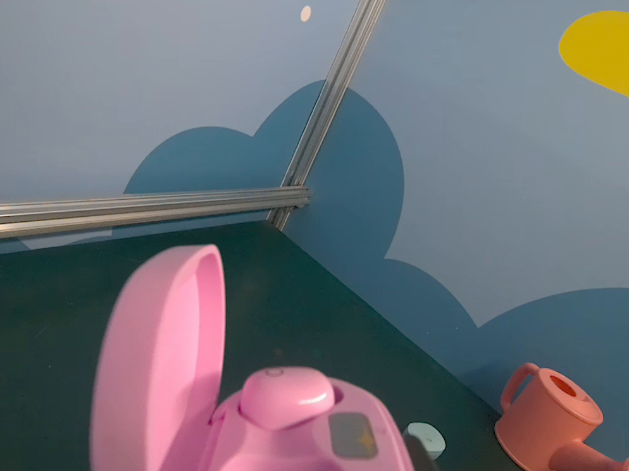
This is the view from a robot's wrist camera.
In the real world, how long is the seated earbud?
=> 0.8 inches.
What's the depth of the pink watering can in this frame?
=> 23.0 inches.
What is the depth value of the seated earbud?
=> 3.5 inches.
